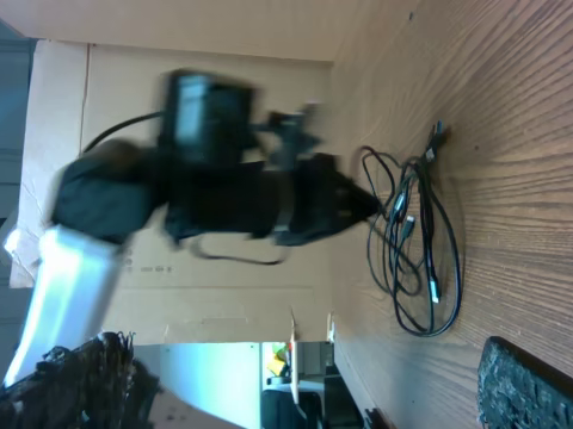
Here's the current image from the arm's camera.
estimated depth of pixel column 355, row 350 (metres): 0.804
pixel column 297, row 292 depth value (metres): 1.054
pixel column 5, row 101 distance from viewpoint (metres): 3.003
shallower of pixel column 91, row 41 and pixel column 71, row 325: pixel column 71, row 325
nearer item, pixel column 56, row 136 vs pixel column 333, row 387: pixel column 56, row 136
